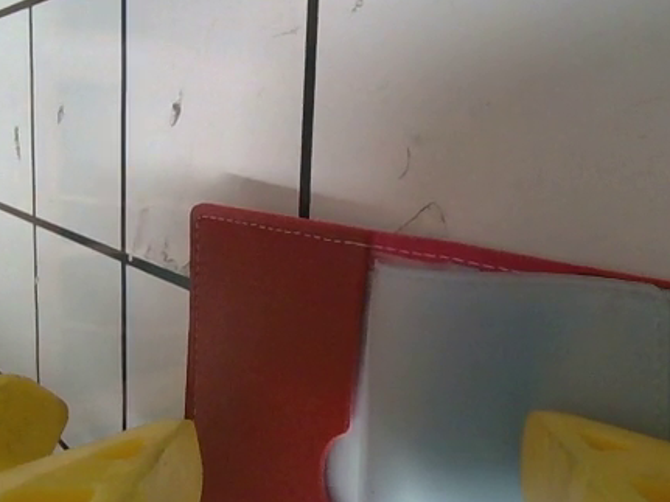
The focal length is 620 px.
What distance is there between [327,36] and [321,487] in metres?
0.098

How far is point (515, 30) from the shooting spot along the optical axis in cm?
9.9

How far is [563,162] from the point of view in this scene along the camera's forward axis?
3.76 inches

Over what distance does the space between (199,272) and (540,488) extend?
10.0cm

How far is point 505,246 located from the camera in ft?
0.344

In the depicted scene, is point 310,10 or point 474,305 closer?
point 474,305

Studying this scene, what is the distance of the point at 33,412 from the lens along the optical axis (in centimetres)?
13.6

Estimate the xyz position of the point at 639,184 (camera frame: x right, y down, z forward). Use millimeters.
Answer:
(44, -10, 87)

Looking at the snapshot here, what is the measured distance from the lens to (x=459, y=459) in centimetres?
10.7

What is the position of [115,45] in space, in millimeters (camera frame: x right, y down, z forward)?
(-76, -72, 211)

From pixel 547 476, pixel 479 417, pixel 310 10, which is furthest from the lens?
pixel 310 10

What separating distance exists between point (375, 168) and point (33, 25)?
223mm

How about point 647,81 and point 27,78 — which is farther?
point 27,78

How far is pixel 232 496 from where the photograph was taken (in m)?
0.158

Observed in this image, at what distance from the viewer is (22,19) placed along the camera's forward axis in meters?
0.284

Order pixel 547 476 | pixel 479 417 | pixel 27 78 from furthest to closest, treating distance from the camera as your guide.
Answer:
pixel 27 78, pixel 479 417, pixel 547 476

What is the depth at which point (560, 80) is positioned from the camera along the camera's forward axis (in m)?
0.095

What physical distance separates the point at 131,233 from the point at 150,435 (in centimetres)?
14.1

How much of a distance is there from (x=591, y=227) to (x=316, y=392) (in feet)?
0.225

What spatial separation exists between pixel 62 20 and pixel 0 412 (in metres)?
0.176

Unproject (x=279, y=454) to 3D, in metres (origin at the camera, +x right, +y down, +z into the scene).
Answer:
(-0.013, 0.047, 0.145)

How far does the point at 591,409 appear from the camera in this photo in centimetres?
9.2

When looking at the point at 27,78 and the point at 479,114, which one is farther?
the point at 27,78
